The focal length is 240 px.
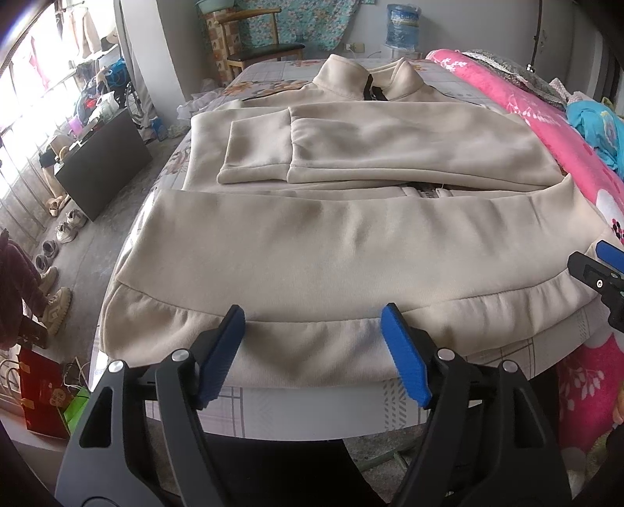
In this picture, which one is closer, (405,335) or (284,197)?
(405,335)

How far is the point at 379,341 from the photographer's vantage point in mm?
118

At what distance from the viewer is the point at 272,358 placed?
11.7cm

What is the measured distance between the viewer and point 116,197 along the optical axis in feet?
3.364

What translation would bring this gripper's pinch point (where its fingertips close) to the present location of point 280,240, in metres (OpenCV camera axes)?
(-0.021, -0.041, 0.026)

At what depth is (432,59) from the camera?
1.944 ft

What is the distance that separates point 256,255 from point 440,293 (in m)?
0.114

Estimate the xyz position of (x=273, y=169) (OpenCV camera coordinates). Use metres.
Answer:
(-0.033, -0.066, 0.189)

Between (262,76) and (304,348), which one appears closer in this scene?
(304,348)

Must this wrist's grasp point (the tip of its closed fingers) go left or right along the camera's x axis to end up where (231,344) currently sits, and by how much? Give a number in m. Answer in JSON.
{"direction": "left", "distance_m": 0.036}

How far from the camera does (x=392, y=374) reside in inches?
4.28

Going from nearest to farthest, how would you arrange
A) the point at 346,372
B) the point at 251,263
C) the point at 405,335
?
the point at 405,335 < the point at 346,372 < the point at 251,263

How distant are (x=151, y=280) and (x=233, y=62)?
1471 mm

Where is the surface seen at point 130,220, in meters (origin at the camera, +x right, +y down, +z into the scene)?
(-0.889, -0.140, 0.914)

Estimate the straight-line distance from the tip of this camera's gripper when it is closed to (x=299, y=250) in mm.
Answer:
41

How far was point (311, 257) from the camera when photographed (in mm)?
149

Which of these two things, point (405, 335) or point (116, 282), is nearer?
point (405, 335)

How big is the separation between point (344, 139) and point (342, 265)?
13.0 cm

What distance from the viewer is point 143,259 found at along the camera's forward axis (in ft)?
0.466

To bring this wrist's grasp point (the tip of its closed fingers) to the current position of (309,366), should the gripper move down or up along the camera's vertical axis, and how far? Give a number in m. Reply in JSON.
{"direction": "down", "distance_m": 0.026}

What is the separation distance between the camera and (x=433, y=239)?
5.68 inches

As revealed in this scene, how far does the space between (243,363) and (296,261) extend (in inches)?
2.74

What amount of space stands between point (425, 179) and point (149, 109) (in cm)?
195.2

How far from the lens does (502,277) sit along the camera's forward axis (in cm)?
12.3

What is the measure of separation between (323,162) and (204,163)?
11.8cm

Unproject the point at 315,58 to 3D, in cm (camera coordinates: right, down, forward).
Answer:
(1.7, -153.2, 148.3)

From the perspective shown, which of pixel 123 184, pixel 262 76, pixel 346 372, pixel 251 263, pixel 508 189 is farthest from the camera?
pixel 123 184
